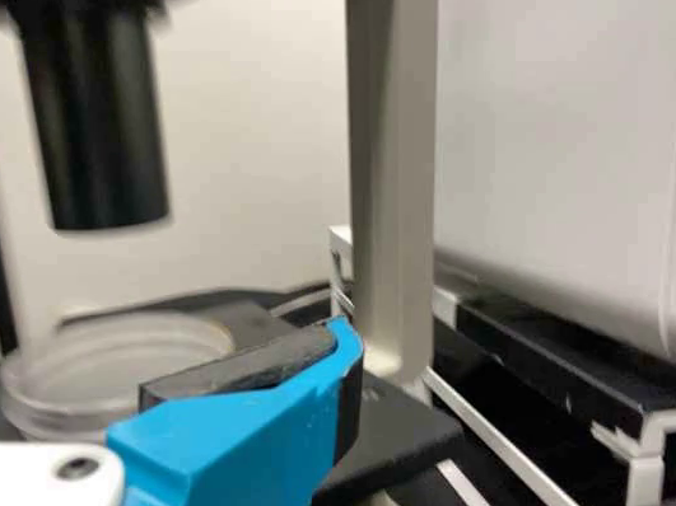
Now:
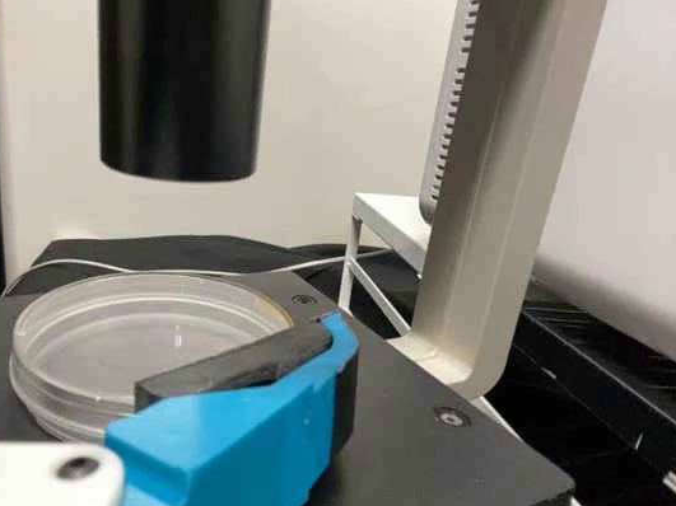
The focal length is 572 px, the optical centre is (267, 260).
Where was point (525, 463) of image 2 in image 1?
[422, 413]
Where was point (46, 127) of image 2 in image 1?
[43, 216]
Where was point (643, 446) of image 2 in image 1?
[572, 405]
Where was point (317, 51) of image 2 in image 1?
[280, 109]
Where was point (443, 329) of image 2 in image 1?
[375, 326]
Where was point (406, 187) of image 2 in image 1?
hidden
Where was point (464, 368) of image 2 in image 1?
[393, 357]
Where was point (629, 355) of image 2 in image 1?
[559, 329]
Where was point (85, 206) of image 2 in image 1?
[88, 282]
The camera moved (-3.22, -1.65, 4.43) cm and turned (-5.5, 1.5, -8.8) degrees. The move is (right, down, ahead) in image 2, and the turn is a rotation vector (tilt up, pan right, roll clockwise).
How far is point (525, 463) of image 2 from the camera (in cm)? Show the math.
Same point in image 1: (422, 413)
Lens distortion: small
With the camera's turn undone = (422, 413) rotated by (5.5, -1.5, 8.8) degrees = (383, 375)
Shift in x = 383 - 525 = -142 px
Pixels from centre = 383 - 267 = 116 px
Depth = (focal length * move right - pixels from centre * move ahead) / shift = (572 * (-3.22) - 116 * 4.43) / (-142) = (-1841.84 - 513.88) / (-142) = -2355.72 / (-142) = 16.6 cm
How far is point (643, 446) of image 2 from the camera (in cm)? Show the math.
Same point in image 1: (572, 405)
Lens distortion: small
With the camera's turn undone = (572, 405) rotated by (5.5, -1.5, 8.8) degrees = (526, 388)
Shift in x = 526 - 643 = -117 px
Pixels from centre = 526 - 267 = 259 px
Depth = (focal length * move right - pixels from centre * move ahead) / shift = (572 * (-3.22) - 259 * 4.43) / (-117) = (-1841.84 - 1147.37) / (-117) = -2989.21 / (-117) = 25.5 cm
